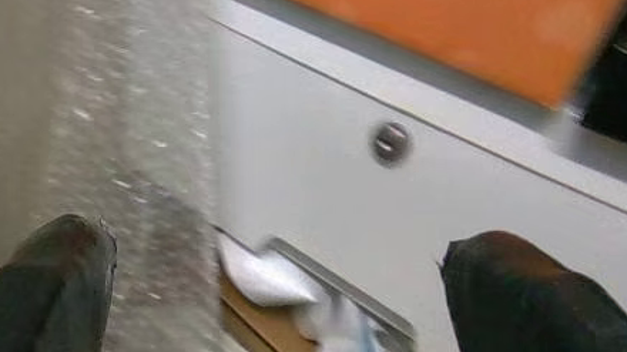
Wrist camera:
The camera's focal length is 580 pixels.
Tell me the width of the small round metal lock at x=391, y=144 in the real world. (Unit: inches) 0.8
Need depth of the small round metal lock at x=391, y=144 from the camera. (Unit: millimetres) 285
